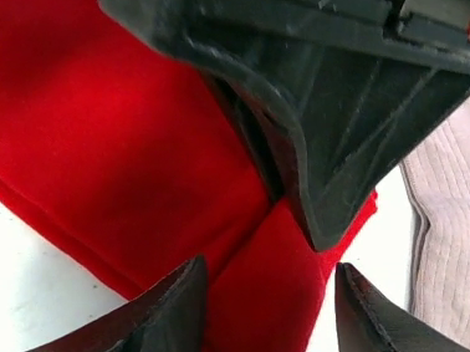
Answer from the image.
Query: Range to the red sock?
[A] 15.8 cm [B] 7.5 cm
Result: A
Query: sideways offset the red sock vs gripper
[A] 5.6 cm to the left [B] 5.6 cm to the right
Result: A
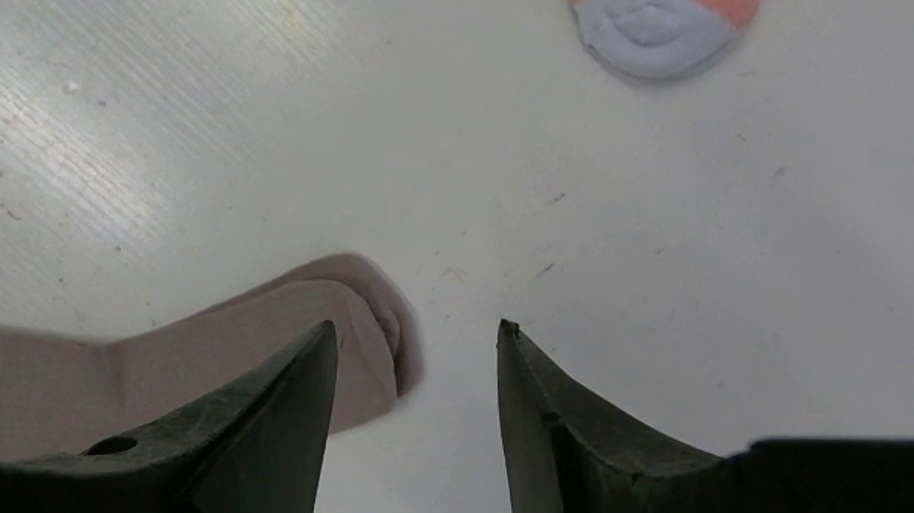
Query: Range to the grey-brown ribbed fabric sock?
[A] 136.8 cm [B] 299.4 cm [C] 62.5 cm [D] 28.5 cm
Result: D
Query: sideways offset the grey-brown ribbed fabric sock vs gripper
[A] 19.6 cm to the left [B] 19.6 cm to the right
Result: A
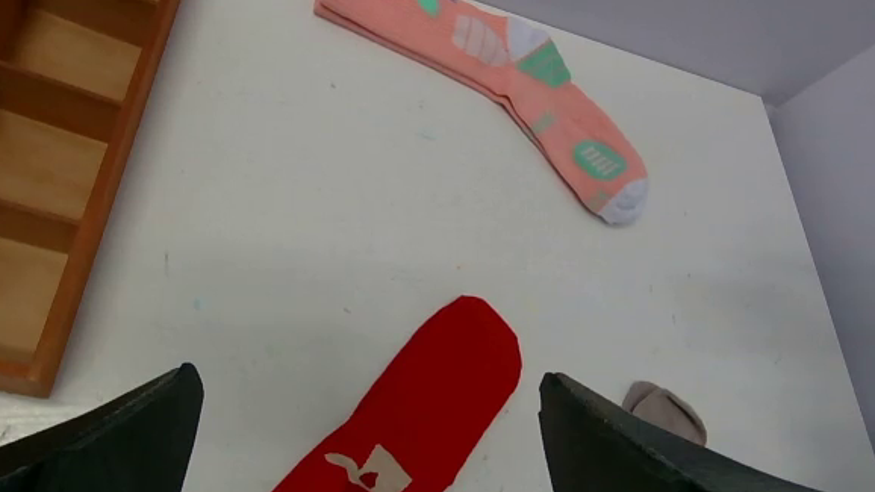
Query: Range to the brown wooden tray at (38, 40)?
[A] 39.3 cm [B] 85.1 cm
Result: A
Query: sideways offset the brown wooden tray vs gripper
[A] 23.5 cm to the left [B] 23.5 cm to the right
Result: A
